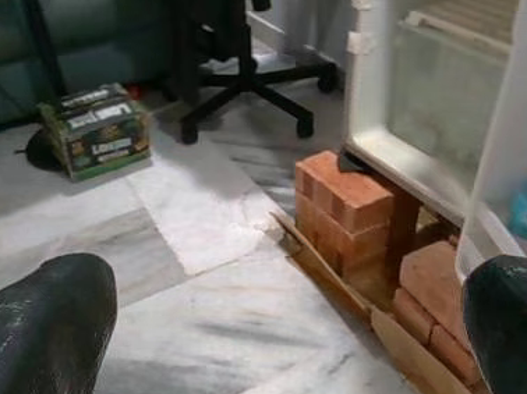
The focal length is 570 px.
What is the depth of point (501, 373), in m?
0.086
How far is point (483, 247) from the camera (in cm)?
69.3
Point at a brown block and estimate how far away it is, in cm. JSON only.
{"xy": [413, 318], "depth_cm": 92.8}
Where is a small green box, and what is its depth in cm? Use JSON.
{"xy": [101, 127], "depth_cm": 141.2}
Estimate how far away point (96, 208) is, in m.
1.381
